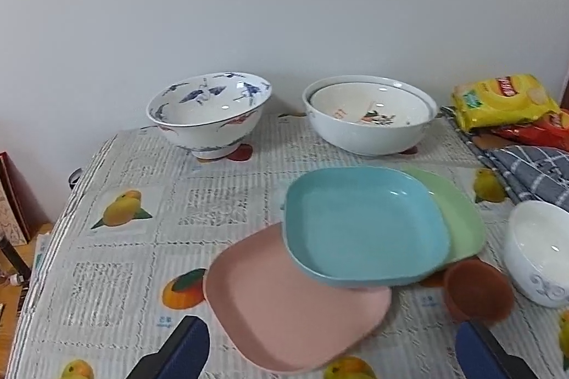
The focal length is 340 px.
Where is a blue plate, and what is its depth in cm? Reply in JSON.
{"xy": [357, 227], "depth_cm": 31.9}
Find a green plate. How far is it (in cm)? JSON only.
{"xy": [464, 222], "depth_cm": 36.7}
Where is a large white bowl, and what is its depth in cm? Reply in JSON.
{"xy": [369, 116], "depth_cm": 53.4}
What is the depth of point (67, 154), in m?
0.51
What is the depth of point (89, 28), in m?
0.38
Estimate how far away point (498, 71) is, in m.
0.57
